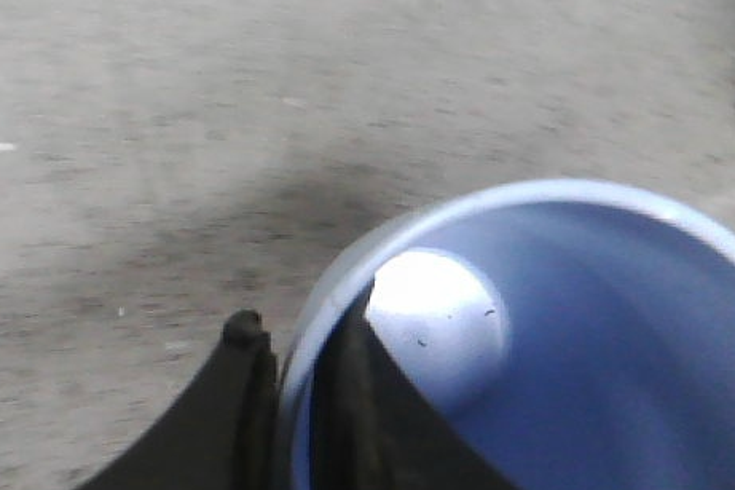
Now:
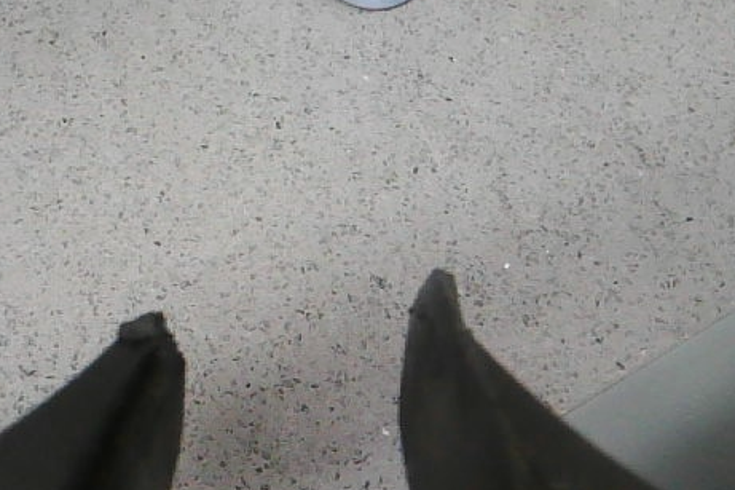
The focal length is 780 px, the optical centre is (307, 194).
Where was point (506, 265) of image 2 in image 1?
out of view
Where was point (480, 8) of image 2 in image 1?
hidden
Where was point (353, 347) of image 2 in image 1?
out of view
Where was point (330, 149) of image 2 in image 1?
out of view
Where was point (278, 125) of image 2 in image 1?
out of view
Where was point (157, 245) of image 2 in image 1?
out of view
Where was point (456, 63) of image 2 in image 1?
out of view
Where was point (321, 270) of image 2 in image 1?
out of view
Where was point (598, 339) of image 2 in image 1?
out of view
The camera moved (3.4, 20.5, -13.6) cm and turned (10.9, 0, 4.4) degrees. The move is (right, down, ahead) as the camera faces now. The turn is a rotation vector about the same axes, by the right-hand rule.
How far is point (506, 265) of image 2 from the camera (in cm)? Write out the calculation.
Match in image 1: out of view, so can't triangulate
Estimated depth ≈ 31.7 cm
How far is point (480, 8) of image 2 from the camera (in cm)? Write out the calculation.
Match in image 1: hidden, so can't triangulate
Estimated depth ≈ 36.9 cm
